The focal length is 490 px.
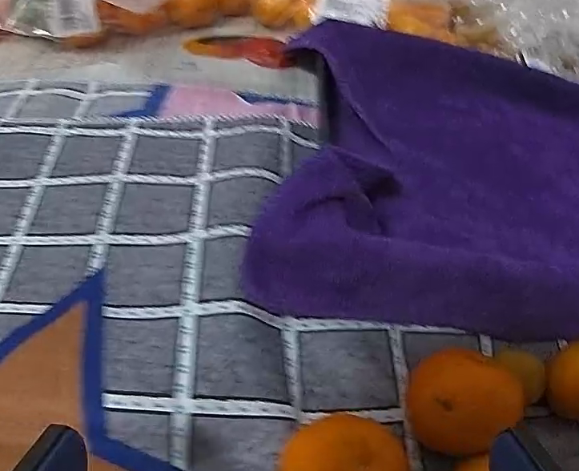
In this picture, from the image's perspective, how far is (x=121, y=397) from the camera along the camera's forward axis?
153mm

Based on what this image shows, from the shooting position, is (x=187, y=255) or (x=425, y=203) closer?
(x=187, y=255)

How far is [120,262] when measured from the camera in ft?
0.643

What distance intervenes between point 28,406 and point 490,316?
0.179m

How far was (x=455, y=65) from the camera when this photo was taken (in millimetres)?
317

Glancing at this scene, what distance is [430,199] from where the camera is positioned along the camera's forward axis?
0.244m

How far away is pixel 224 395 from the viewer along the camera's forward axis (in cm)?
15.8

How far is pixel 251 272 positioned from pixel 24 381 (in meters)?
0.093

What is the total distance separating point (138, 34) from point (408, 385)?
1.012 feet

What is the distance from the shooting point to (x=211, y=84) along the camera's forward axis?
0.297m

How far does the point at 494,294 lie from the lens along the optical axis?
0.181m

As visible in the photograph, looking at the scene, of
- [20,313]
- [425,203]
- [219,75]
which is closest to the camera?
[20,313]

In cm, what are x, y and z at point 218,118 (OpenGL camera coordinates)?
(-3.9, 6.5, -26.9)

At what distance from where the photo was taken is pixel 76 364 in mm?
159

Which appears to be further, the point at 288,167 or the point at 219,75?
the point at 219,75

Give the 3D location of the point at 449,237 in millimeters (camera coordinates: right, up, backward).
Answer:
(76, 0, -227)

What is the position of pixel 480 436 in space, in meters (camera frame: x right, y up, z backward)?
(0.061, -0.063, -0.139)

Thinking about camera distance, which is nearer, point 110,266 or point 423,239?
point 110,266

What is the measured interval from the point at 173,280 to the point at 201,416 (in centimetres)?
5.9

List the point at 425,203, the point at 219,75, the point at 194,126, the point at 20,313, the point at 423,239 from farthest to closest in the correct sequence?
the point at 219,75 > the point at 194,126 > the point at 425,203 > the point at 423,239 > the point at 20,313

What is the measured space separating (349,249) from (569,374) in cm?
10.0

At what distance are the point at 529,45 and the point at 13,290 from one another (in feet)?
1.277

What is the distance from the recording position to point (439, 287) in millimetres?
180
